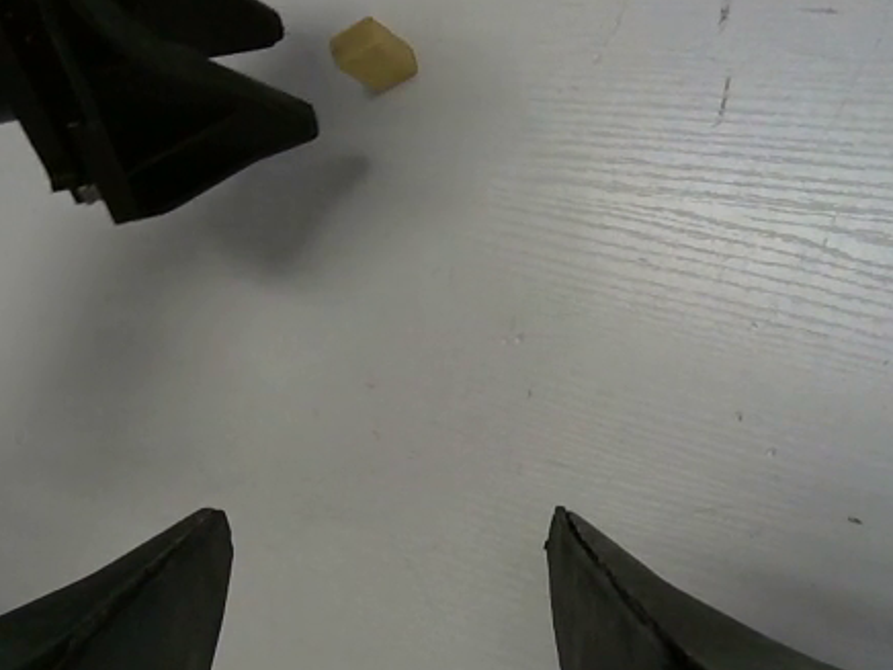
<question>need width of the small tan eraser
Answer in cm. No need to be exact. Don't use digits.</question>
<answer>Three centimetres.</answer>
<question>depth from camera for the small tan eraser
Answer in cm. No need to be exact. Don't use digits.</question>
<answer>Thirty-two centimetres.</answer>
